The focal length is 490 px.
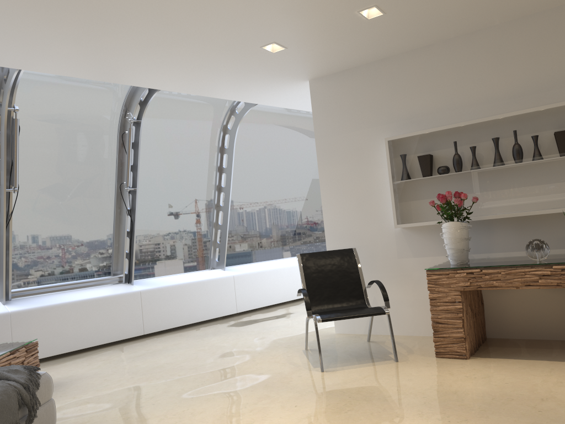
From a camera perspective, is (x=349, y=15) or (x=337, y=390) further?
(x=349, y=15)

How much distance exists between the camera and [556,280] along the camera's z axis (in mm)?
3630

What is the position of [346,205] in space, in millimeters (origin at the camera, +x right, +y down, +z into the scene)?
(705, -76, 5415)

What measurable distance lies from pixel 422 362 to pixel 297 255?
1.61m

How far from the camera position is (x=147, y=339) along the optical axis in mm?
6285

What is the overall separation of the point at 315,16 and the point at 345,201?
2109mm

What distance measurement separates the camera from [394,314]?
16.8 ft

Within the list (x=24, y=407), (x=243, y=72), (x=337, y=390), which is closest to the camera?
(x=24, y=407)

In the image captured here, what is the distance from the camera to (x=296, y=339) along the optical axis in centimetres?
540

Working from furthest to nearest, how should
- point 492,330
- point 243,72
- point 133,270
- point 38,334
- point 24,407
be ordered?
point 133,270, point 38,334, point 243,72, point 492,330, point 24,407

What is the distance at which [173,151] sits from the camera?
6.97m

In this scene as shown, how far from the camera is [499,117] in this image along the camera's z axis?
4382 millimetres

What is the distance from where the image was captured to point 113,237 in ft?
21.5

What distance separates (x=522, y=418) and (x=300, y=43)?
11.3ft

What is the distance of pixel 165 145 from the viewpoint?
270 inches

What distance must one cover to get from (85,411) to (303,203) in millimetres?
5905

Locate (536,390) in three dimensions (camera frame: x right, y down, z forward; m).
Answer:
(1.64, 1.15, 3.16)

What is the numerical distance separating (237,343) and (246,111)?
130 inches

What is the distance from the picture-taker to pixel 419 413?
298cm

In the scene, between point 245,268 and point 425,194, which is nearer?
point 425,194

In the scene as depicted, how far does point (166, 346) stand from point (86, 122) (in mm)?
2906

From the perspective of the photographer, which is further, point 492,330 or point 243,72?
point 243,72

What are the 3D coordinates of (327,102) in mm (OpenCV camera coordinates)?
(507, -1236, 5521)
